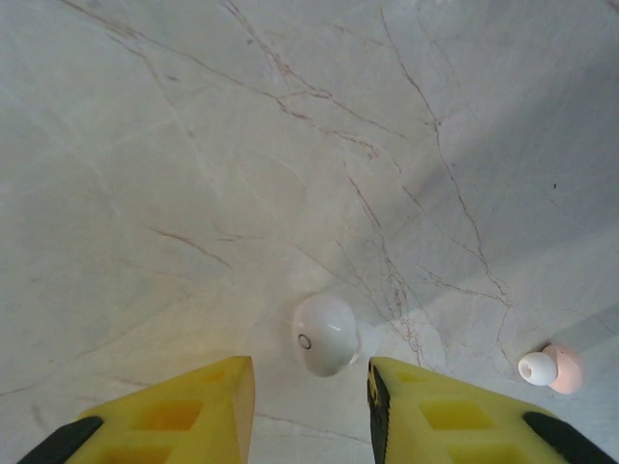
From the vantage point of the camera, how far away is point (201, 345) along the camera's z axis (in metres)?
0.092

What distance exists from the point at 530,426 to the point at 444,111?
6.5 cm

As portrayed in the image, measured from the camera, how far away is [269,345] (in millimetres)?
100

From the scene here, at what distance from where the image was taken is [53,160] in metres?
0.065

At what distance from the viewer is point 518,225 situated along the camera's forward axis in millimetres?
115

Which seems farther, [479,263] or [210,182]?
[479,263]

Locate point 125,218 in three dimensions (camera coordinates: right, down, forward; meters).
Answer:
(-0.035, -0.003, 0.073)

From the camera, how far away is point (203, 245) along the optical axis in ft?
0.266

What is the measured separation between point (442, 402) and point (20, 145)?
86mm

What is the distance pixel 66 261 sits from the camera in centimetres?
7.2

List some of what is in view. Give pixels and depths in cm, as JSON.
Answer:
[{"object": "pale pink earbud", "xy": [546, 367], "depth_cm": 14.2}, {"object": "white earbud", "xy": [324, 333], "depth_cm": 9.1}]

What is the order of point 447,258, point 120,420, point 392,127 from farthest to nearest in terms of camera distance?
point 447,258, point 392,127, point 120,420

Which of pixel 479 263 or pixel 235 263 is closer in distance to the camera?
pixel 235 263

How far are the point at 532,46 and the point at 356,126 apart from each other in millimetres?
48

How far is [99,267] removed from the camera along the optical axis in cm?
7.5

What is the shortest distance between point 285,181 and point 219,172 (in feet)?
0.047

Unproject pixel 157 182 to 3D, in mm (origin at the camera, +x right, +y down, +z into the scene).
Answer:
(-28, -10, 72)

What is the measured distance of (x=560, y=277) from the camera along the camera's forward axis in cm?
13.5
